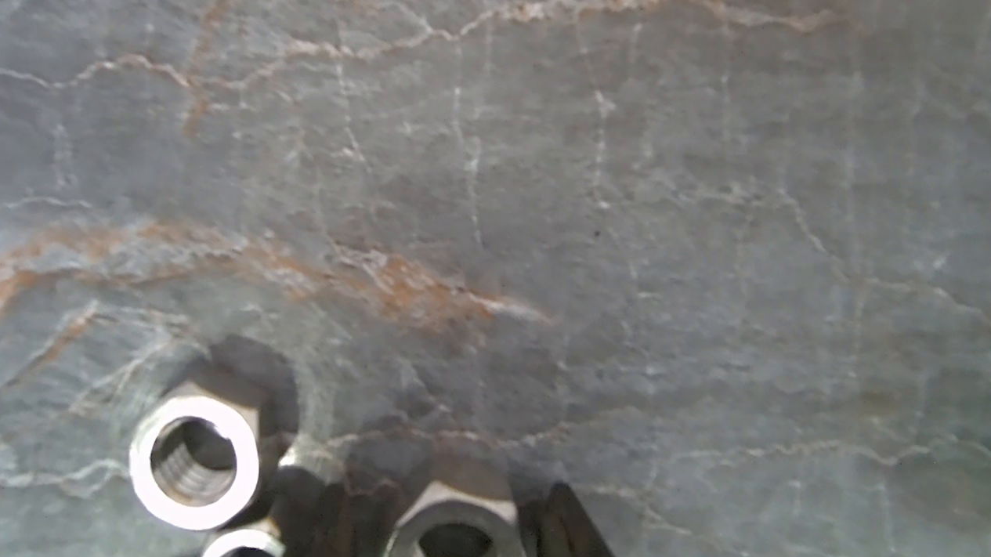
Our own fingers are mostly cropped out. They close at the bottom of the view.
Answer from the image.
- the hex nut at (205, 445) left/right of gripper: left
